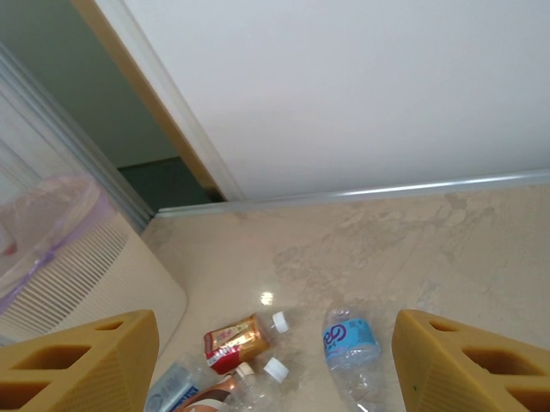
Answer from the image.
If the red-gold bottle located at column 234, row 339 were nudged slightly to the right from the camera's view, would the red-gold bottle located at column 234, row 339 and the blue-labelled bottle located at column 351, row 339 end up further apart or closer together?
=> closer together
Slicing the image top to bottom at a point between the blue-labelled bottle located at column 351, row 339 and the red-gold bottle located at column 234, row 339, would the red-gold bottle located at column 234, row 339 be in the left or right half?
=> left
